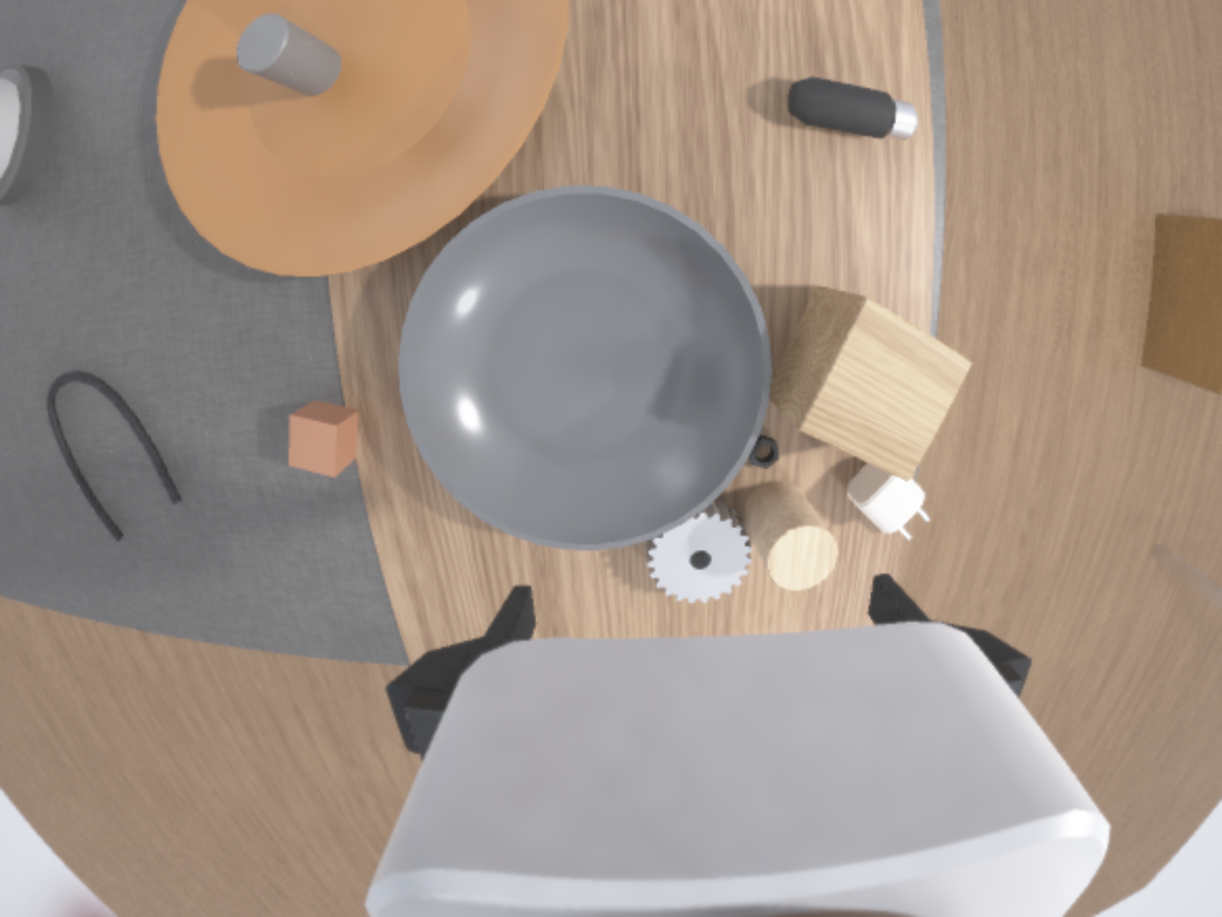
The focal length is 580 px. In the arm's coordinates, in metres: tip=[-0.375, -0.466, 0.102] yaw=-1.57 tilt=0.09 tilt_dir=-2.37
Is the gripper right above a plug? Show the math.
Plug: at (886, 499)
Going straight down, the gripper lands at: (664, 434)
Offset right in the picture ≈ 0.097 m
Offset up in the picture ≈ -0.028 m
Picture right, in the arm's axes = (cos(yaw), sin(yaw)) = (cos(-1.57), sin(-1.57)) = (0.001, -1.000)
Picture up, in the arm's axes = (-sin(yaw), cos(yaw)) = (1.000, 0.001)
Move = offset right × picture right + offset up × picture up = 0.097 × (0.001, -1.000) + (-0.028) × (1.000, 0.001) = (-0.028, -0.097) m
Goal = tip + move = (-0.375, -0.466) + (-0.028, -0.097) = (-0.403, -0.563) m
Length of the move = √((-0.028)² + (-0.097)²) = 0.101 m
Lined up (within 0.02 m)? 0.101 ≥ 0.02, so no
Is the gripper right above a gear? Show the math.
Gear: at (702, 566)
Going straight down, the gripper lands at: (664, 434)
Offset right in the picture ≈ 0.015 m
Offset up in the picture ≈ -0.060 m
Picture right, in the arm's axes = (cos(yaw), sin(yaw)) = (cos(-1.57), sin(-1.57)) = (0.001, -1.000)
Picture up, in the arm's axes = (-sin(yaw), cos(yaw)) = (1.000, 0.001)
Move = offset right × picture right + offset up × picture up = 0.015 × (0.001, -1.000) + (-0.060) × (1.000, 0.001) = (-0.060, -0.015) m
Goal = tip + move = (-0.375, -0.466) + (-0.060, -0.015) = (-0.435, -0.481) m
Length of the move = √((-0.060)² + (-0.015)²) = 0.062 m
Lined up (within 0.02 m)? 0.062 ≥ 0.02, so no
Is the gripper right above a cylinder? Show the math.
Cylinder: at (789, 537)
Going straight down, the gripper lands at: (664, 434)
Offset right in the picture ≈ 0.045 m
Offset up in the picture ≈ -0.031 m
Picture right, in the arm's axes = (cos(yaw), sin(yaw)) = (cos(-1.57), sin(-1.57)) = (0.001, -1.000)
Picture up, in the arm's axes = (-sin(yaw), cos(yaw)) = (1.000, 0.001)
Move = offset right × picture right + offset up × picture up = 0.045 × (0.001, -1.000) + (-0.031) × (1.000, 0.001) = (-0.031, -0.045) m
Goal = tip + move = (-0.375, -0.466) + (-0.031, -0.045) = (-0.406, -0.511) m
Length of the move = √((-0.031)² + (-0.045)²) = 0.055 m
Lined up (within 0.02 m)? 0.055 ≥ 0.02, so no
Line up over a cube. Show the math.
Cube: at (867, 382)
Going straight down, the gripper lands at: (664, 434)
Offset right in the picture ≈ 0.069 m
Offset up in the picture ≈ 0.032 m
Picture right, in the arm's axes = (cos(yaw), sin(yaw)) = (cos(-1.57), sin(-1.57)) = (0.001, -1.000)
Picture up, in the arm's axes = (-sin(yaw), cos(yaw)) = (1.000, 0.001)
Move = offset right × picture right + offset up × picture up = 0.069 × (0.001, -1.000) + 0.032 × (1.000, 0.001) = (0.032, -0.069) m
Goal = tip + move = (-0.375, -0.466) + (0.032, -0.069) = (-0.343, -0.535) m
Length of the move = √(0.032² + (-0.069)²) = 0.076 m
Lined up before moving (within 0.02 m)? 0.076 ≥ 0.02, so no
